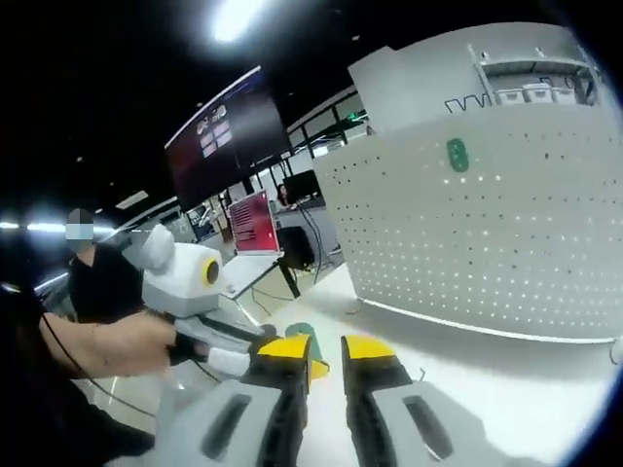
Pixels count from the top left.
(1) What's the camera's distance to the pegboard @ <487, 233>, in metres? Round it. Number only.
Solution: 0.22
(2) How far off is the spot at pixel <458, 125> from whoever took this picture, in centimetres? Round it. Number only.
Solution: 19
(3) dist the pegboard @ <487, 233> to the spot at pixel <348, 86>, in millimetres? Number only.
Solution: 3869
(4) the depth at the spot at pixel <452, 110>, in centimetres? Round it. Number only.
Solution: 176
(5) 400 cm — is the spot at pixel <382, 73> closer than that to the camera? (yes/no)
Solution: Yes.
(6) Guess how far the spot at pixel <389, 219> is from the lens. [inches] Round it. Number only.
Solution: 14
